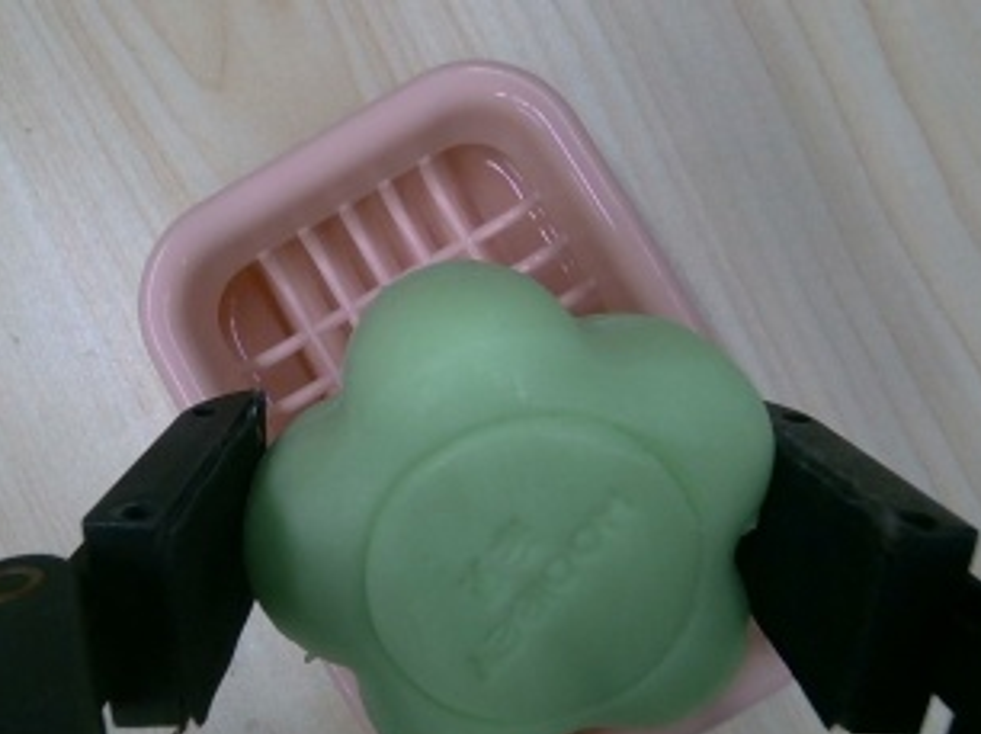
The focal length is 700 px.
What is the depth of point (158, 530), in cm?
6.4
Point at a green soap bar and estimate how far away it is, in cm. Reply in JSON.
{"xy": [508, 498], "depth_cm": 6.8}
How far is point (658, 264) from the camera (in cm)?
11.9
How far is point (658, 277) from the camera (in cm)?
11.9
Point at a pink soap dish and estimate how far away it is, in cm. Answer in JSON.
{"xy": [460, 171], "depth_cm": 13.5}
